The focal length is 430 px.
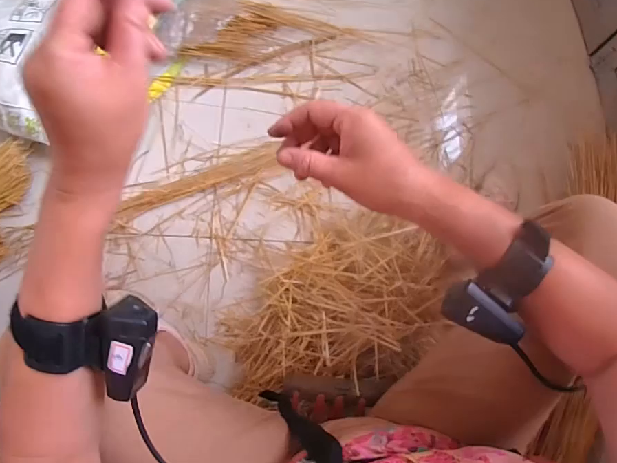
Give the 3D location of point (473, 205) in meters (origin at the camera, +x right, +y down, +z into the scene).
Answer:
(0.121, -0.019, 0.293)

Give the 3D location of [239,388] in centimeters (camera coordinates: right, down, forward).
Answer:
(-11.4, 26.7, 67.8)

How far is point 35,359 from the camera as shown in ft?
0.71

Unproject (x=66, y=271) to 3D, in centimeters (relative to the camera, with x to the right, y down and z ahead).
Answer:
(-13.9, 2.3, 21.5)

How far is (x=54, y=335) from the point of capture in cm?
21.9

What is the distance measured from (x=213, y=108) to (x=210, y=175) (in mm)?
140

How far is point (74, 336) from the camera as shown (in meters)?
0.23

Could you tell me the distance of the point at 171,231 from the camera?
76.1 centimetres

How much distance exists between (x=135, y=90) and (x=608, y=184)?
34.10 inches

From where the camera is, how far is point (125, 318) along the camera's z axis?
0.769ft

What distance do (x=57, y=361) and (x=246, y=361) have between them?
530 millimetres

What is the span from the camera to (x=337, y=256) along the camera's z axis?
2.334 feet

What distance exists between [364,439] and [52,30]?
16.68 inches

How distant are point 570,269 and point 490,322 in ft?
0.25

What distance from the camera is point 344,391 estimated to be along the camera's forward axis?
562 millimetres

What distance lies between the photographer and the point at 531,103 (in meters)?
0.84

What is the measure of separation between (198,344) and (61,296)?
53.7 cm

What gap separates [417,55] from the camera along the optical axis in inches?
33.20
